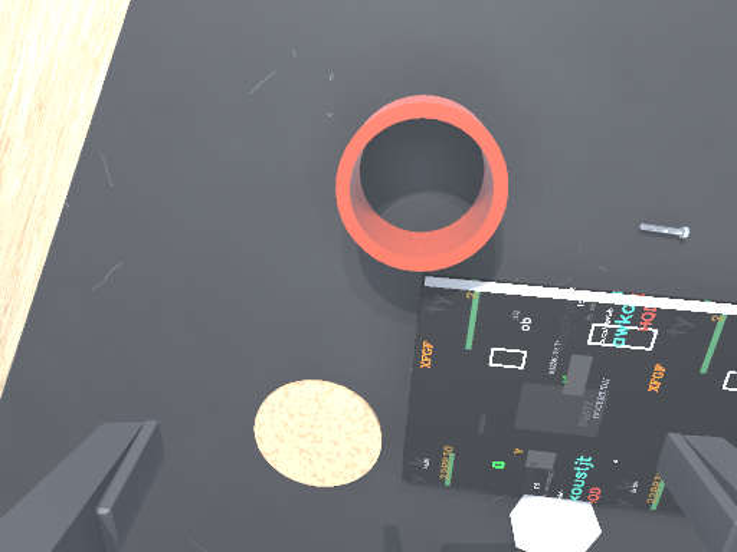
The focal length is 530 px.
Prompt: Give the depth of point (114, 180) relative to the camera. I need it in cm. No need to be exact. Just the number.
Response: 35

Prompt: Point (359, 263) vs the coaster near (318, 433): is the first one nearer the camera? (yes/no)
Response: Yes.

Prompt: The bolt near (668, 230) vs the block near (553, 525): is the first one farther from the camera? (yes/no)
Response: No.

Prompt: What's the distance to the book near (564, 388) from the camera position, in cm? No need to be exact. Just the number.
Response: 35

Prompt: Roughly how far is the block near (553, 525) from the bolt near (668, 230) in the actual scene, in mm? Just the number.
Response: 222

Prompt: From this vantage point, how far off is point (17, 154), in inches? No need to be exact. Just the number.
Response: 51

